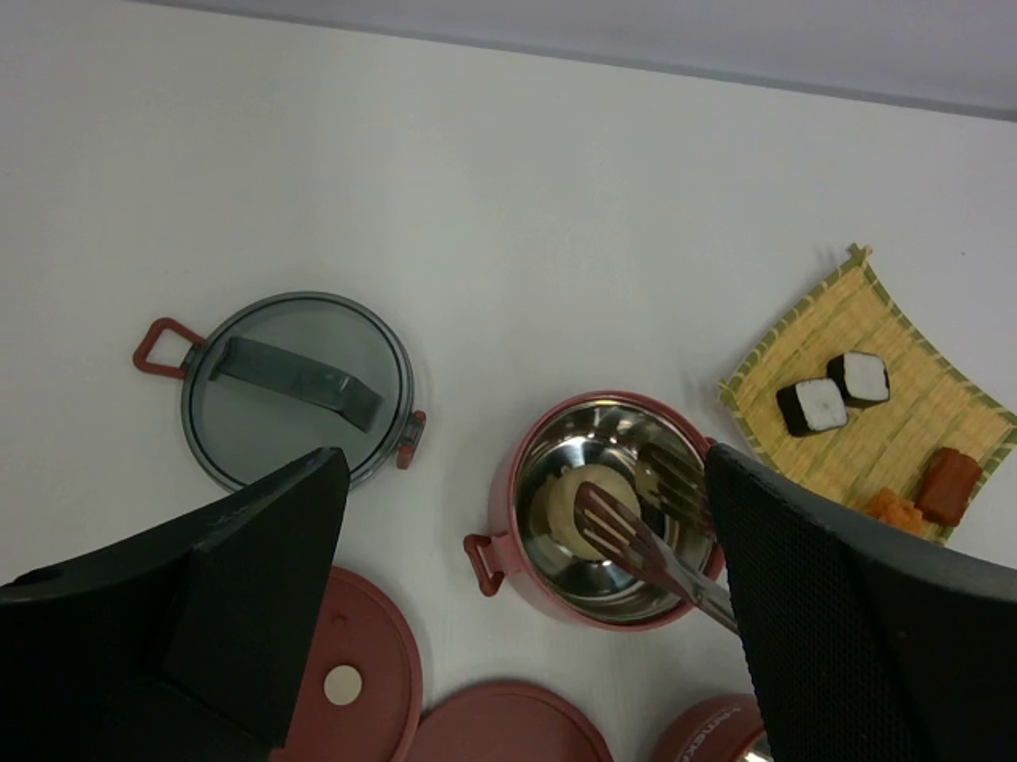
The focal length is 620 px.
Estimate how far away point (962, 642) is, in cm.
6.1
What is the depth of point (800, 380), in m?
0.501
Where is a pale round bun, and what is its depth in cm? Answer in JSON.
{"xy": [606, 477], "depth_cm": 39.2}
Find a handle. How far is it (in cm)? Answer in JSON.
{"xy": [164, 324], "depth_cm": 40.7}
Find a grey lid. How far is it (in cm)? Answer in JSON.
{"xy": [305, 372], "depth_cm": 35.7}
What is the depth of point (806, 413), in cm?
46.4
